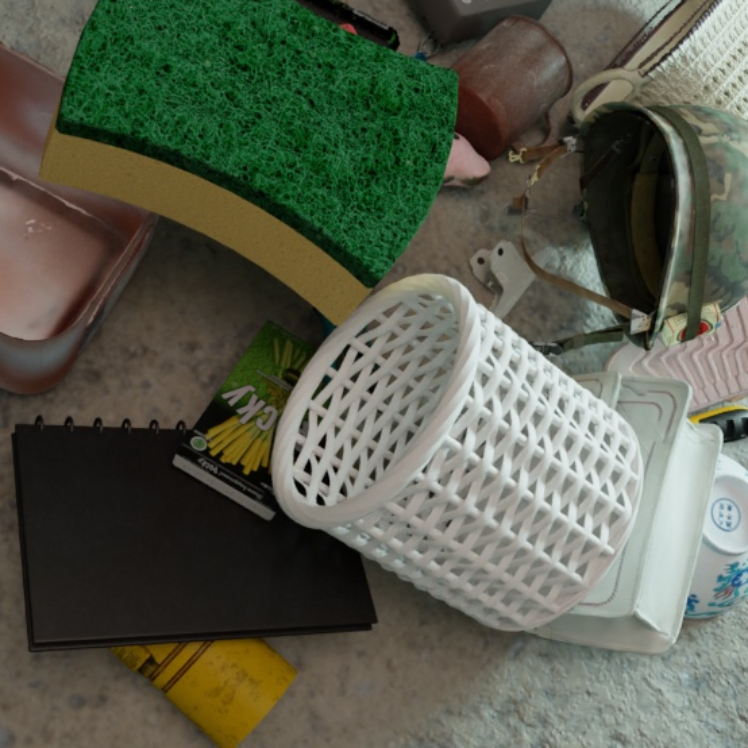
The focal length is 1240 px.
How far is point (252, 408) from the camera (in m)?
0.903
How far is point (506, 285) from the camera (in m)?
1.042
